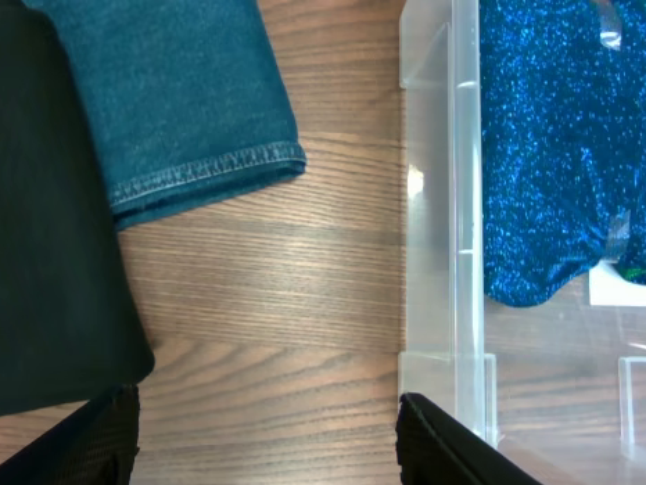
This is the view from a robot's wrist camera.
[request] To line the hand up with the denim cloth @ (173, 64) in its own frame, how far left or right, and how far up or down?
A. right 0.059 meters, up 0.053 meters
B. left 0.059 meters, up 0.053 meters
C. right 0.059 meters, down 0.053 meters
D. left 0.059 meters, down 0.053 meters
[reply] B
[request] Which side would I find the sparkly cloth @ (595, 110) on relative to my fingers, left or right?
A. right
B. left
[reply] A
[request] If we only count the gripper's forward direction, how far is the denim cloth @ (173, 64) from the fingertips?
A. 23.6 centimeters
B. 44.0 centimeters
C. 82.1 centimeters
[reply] A
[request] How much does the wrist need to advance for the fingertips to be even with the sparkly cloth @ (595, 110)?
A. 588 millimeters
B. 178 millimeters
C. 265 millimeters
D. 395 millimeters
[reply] C
